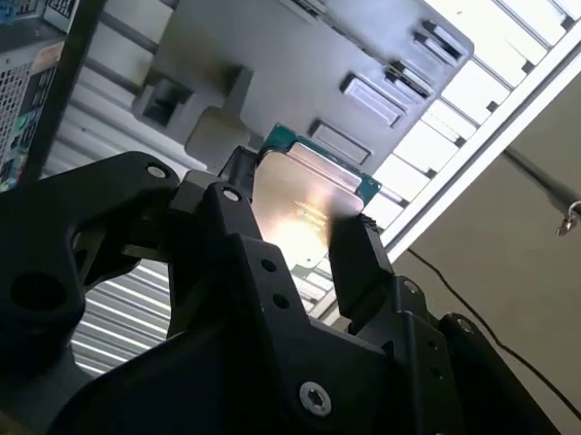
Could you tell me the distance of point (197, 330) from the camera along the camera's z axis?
75 millimetres

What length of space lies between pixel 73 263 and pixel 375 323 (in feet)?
0.245

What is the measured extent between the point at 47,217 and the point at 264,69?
0.289 metres

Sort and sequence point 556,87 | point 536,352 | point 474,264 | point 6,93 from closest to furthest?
point 6,93 → point 556,87 → point 474,264 → point 536,352

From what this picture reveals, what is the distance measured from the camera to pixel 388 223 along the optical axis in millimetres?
426

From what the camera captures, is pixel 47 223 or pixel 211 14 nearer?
pixel 47 223

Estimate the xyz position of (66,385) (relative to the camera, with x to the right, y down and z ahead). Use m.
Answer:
(-0.034, 0.025, 0.060)

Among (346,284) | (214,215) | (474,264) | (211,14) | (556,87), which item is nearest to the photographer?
(214,215)

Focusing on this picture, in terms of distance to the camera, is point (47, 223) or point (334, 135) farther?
point (334, 135)

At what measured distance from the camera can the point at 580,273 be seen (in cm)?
154.2

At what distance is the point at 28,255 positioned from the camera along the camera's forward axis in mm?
65

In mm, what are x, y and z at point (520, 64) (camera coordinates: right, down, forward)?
(196, -130, 343)

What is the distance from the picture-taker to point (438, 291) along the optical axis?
5.168 ft

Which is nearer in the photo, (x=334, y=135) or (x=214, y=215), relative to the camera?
(x=214, y=215)

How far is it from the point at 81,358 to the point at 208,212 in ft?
1.733

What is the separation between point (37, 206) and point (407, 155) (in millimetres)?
353

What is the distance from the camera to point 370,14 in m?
0.314

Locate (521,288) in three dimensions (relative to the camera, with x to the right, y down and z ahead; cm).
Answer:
(90.0, 27.7, 157.8)

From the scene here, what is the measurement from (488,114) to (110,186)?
36.3 centimetres

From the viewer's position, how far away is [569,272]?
5.043 ft

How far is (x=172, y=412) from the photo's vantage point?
5.9 cm

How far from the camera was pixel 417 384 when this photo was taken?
7.7 cm

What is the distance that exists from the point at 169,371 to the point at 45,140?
0.355 metres
